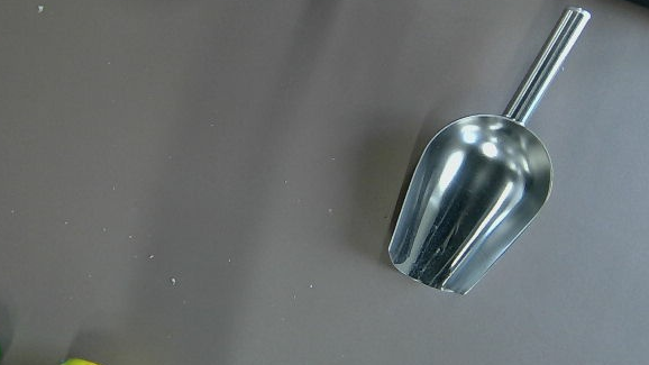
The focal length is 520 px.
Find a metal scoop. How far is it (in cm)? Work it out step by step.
Position in the image: (481, 183)
Opposite edges: (463, 118), (550, 183)
Apparent span = √((550 − 463)² + (183 − 118)²) = 109 px
Actual span ≈ 8.0 cm
Depth = focal length × actual span ÷ apparent span = 520 × 8.0 ÷ 109 = 38.2 cm
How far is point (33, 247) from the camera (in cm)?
43.4
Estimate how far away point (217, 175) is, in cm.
43.3
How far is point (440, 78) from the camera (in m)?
0.432
